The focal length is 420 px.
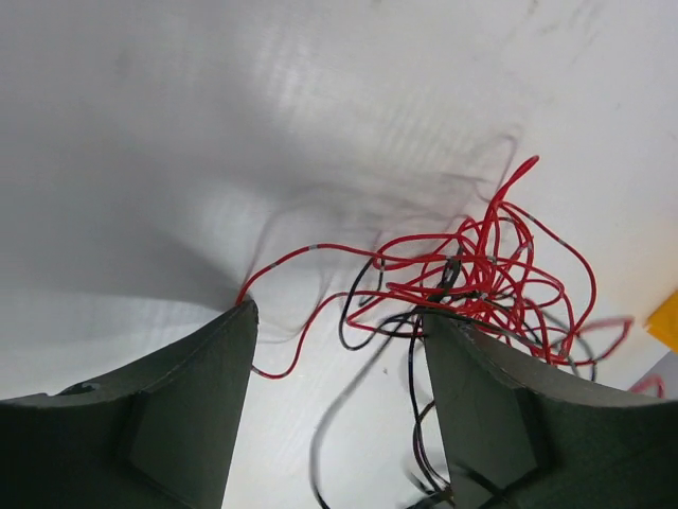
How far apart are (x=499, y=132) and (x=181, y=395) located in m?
0.139

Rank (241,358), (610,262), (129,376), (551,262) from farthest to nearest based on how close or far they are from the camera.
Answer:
1. (610,262)
2. (551,262)
3. (241,358)
4. (129,376)

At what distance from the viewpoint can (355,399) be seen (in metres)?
0.238

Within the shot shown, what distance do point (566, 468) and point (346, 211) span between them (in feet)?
0.338

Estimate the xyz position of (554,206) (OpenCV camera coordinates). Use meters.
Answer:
(0.108, -0.028, 0.210)

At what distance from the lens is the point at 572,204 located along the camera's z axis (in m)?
0.217

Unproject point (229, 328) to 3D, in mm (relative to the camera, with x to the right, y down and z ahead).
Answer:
(-31, 19, 115)

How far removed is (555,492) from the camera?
0.062 metres

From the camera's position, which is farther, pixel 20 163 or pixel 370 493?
pixel 370 493

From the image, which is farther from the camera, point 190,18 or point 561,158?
point 561,158

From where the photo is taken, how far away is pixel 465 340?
0.102 metres

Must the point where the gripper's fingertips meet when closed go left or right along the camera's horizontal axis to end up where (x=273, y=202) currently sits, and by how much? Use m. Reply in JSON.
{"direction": "left", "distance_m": 0.019}

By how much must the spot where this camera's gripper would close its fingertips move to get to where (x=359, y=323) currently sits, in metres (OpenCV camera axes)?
(0.010, 0.012, 0.041)

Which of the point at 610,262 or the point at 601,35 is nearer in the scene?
the point at 601,35

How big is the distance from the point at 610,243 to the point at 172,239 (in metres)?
0.279

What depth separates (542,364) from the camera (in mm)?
88

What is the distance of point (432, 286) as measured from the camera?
194mm

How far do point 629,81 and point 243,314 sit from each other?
0.185 m

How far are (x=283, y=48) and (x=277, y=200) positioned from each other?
43 mm

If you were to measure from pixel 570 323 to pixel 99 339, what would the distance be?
334 mm

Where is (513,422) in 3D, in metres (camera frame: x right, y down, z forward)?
(0.029, 0.027, 0.070)

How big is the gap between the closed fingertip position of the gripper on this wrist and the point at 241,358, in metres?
0.039

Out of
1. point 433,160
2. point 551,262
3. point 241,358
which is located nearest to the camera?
point 241,358

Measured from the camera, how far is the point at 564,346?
34.8cm

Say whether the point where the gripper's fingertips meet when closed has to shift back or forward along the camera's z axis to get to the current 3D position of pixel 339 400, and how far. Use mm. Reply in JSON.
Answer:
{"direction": "forward", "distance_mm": 79}

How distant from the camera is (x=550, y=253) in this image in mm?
242

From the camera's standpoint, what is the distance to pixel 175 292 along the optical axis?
0.430 ft
